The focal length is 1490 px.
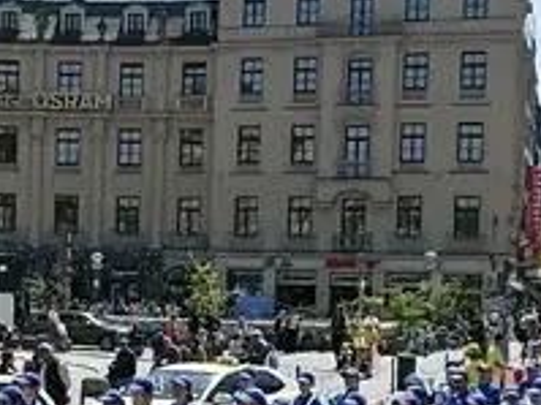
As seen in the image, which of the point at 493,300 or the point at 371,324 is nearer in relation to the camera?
the point at 371,324

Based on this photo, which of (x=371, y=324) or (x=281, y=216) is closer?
(x=371, y=324)

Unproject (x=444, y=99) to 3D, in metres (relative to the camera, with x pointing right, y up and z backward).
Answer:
(7.36, 4.39, -64.98)

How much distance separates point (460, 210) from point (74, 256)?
57.6 ft

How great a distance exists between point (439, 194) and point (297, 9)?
10.1 meters

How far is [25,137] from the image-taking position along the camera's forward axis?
69100mm

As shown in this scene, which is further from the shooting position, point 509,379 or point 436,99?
point 436,99

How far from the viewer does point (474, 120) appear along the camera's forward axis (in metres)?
64.8

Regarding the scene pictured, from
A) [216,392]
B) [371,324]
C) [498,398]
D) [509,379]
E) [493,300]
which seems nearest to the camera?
[498,398]

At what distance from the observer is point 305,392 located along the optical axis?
15.5m

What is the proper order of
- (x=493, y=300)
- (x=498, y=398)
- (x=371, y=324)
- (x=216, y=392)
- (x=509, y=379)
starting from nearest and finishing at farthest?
1. (x=498, y=398)
2. (x=216, y=392)
3. (x=509, y=379)
4. (x=371, y=324)
5. (x=493, y=300)

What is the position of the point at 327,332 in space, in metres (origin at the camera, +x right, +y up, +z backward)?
(1.81, -4.18, -48.06)

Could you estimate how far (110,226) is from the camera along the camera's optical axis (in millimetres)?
69787

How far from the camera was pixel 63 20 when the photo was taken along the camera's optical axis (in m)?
70.2

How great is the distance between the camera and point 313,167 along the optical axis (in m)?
66.5

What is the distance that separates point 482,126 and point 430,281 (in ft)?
23.0

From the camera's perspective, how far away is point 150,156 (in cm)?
6972

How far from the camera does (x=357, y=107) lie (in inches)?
2579

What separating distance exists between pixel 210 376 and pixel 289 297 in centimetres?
4599

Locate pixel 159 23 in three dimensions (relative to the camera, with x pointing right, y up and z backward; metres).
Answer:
(-5.24, 8.43, -70.29)

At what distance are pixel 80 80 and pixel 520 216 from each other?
68.5ft

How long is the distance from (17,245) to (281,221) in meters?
12.3

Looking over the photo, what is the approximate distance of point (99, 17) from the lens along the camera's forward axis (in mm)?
70262
